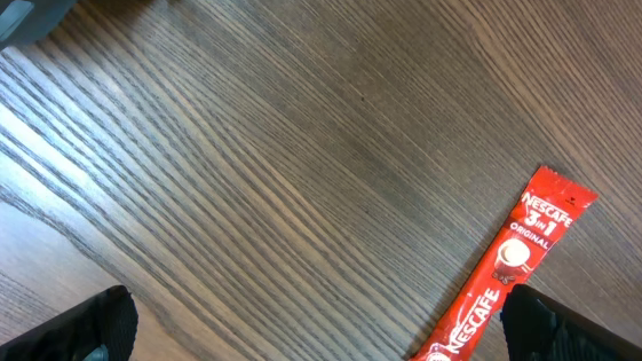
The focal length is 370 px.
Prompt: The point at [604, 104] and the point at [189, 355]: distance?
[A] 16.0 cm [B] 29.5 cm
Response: B

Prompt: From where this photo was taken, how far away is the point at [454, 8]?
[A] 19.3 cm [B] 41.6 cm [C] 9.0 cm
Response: A

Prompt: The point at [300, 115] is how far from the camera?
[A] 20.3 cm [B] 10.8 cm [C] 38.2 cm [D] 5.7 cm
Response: A

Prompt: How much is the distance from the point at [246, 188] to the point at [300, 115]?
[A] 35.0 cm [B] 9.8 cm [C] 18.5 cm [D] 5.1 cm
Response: D

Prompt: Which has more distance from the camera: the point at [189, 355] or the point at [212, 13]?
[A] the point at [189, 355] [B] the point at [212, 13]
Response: A

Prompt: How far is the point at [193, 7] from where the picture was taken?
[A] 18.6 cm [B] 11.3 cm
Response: A

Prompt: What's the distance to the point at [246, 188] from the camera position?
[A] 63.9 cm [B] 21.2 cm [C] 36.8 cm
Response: B

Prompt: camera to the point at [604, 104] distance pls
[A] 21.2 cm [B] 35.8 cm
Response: A

